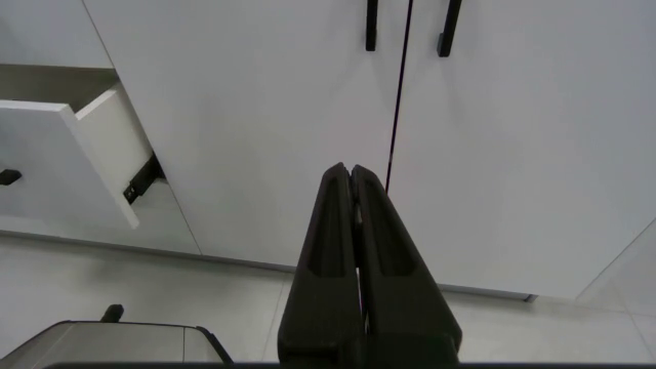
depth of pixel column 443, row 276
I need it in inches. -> approx. 24.5 in
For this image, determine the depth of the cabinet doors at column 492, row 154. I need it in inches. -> approx. 16.7 in
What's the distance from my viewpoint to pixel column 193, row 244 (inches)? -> approx. 27.8 in
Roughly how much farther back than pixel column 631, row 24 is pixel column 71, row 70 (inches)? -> approx. 6.9 in
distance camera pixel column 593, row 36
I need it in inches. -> approx. 12.5 in
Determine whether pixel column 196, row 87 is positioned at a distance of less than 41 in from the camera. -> yes
